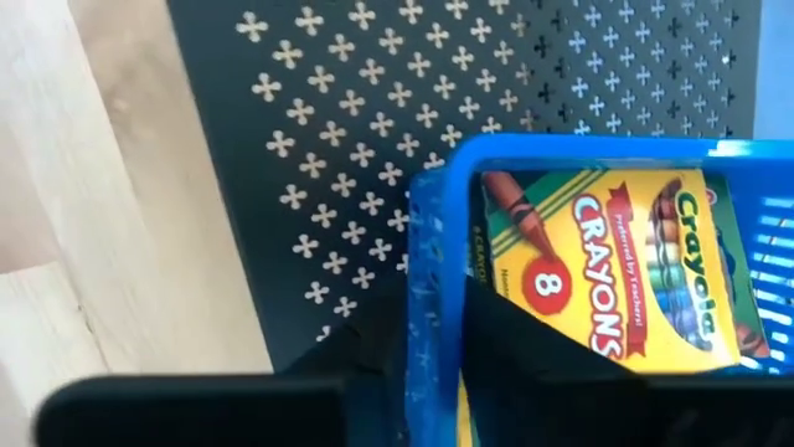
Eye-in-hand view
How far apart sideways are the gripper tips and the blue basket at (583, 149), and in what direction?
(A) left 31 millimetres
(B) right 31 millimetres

B

